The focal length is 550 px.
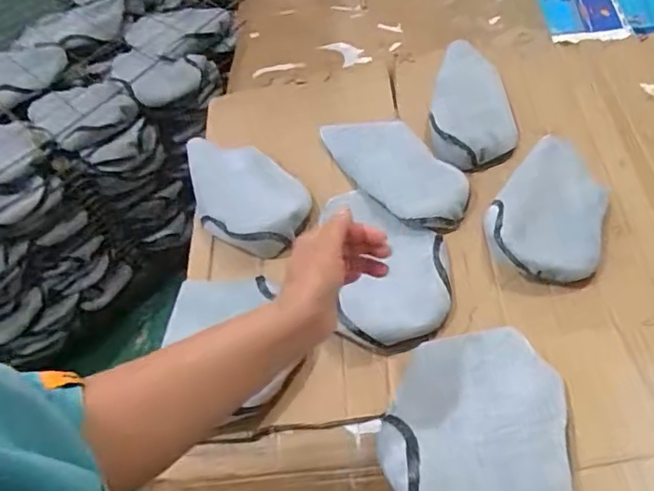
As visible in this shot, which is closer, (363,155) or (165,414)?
(165,414)

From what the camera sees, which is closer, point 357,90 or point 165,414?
point 165,414

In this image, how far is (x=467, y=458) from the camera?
0.549m

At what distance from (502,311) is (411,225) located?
0.189 meters

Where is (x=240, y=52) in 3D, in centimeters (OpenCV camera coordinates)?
(-21.1, -49.2, 144.7)

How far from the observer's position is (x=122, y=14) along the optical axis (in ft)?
5.274

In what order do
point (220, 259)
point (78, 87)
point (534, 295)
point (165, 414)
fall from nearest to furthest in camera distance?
point (165, 414) < point (534, 295) < point (220, 259) < point (78, 87)

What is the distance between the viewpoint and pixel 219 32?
1.443 m

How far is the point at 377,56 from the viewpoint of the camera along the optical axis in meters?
1.124

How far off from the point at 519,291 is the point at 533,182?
18.3cm

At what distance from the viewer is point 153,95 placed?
138.0 centimetres

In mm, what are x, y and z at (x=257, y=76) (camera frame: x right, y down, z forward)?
(-137, -349, 1168)

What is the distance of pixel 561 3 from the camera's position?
111.5 centimetres

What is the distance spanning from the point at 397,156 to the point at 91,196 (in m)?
0.818

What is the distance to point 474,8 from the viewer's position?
123.0 cm

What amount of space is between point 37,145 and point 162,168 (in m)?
0.283

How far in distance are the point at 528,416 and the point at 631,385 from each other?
13.6 centimetres

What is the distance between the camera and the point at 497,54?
1.105 m

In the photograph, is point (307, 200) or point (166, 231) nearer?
point (307, 200)

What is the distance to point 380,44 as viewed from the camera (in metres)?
1.189

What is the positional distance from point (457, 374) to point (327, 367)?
0.652 ft

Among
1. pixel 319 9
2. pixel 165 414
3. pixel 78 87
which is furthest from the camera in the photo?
pixel 78 87

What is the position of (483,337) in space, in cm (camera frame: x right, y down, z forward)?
(18.9, 11.1, 65.0)
